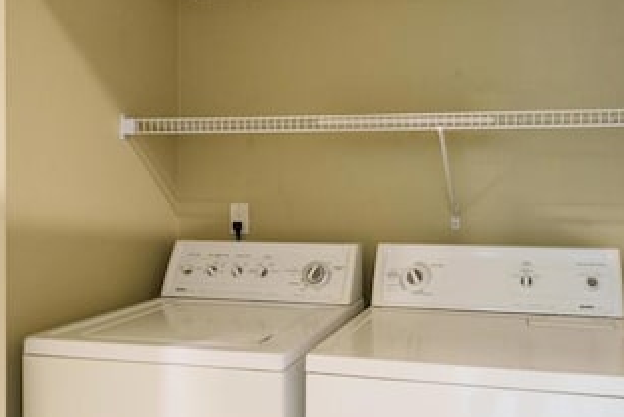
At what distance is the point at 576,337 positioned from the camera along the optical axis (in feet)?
4.77

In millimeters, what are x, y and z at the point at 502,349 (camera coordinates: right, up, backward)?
(457, -337, -1347)

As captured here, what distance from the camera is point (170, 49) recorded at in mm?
2373

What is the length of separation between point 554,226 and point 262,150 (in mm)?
1123

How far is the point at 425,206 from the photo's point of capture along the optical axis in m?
2.08

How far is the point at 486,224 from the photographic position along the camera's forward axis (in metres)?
2.01

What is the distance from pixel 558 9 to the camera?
6.24 ft

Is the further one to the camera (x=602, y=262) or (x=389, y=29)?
(x=389, y=29)

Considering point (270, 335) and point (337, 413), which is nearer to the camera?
point (337, 413)

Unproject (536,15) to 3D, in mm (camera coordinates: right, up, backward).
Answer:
(785, 674, -1929)

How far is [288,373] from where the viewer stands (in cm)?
138

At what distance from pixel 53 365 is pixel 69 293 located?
12.9 inches

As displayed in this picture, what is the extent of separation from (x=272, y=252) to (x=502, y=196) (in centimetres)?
83

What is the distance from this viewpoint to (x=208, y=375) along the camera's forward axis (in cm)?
143

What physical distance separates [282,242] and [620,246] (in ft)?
3.91

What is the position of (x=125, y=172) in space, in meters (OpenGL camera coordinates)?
(-0.61, 0.12, -2.12)

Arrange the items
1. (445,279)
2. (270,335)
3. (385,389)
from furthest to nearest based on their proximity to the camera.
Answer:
1. (445,279)
2. (270,335)
3. (385,389)

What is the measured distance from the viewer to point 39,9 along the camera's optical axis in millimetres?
1749

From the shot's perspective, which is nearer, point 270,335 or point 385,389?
point 385,389

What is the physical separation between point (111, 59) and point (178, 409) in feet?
3.85

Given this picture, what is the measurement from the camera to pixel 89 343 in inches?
61.5

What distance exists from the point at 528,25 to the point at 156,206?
150cm

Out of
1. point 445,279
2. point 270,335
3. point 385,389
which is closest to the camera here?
point 385,389
